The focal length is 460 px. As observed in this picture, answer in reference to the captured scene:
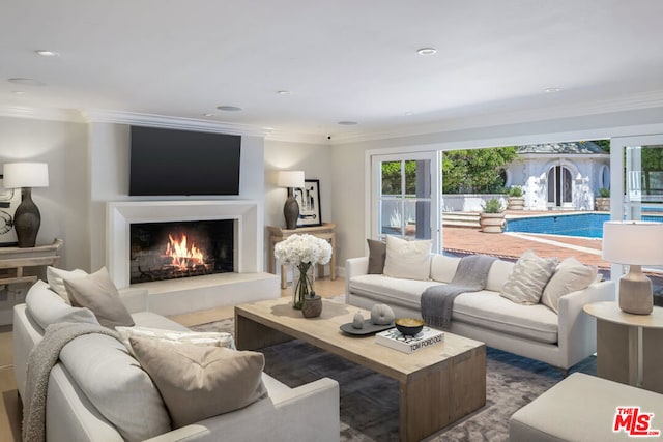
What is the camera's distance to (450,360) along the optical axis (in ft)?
8.70

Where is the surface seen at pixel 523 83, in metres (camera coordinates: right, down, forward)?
(1.55, -1.11, 3.70)

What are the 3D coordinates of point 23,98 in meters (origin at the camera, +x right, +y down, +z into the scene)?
(-2.92, -1.16, 4.34)

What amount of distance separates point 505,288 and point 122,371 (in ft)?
10.9

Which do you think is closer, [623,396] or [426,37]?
[623,396]

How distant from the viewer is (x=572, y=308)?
3.31 meters

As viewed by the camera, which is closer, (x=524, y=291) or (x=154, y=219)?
(x=524, y=291)

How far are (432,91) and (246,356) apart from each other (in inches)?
121

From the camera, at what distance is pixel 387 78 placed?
11.6ft

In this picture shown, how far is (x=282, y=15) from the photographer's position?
230 centimetres

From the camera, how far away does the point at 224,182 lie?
232 inches

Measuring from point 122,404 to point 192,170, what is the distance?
4.36 meters

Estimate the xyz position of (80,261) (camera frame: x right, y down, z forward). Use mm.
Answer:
(-2842, 457, 5184)

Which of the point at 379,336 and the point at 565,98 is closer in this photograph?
the point at 379,336

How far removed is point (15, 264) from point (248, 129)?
9.96 feet

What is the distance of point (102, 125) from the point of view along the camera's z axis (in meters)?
5.01

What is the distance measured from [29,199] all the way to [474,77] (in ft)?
14.3

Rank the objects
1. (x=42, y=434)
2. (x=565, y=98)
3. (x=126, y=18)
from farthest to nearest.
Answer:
(x=565, y=98) > (x=126, y=18) > (x=42, y=434)

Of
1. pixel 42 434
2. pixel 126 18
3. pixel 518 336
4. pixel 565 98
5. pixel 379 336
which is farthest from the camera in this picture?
pixel 565 98

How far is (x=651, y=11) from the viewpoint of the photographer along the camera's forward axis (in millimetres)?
2260

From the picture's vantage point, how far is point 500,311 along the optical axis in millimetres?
3701

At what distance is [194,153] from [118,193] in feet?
3.20

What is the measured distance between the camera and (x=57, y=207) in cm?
500
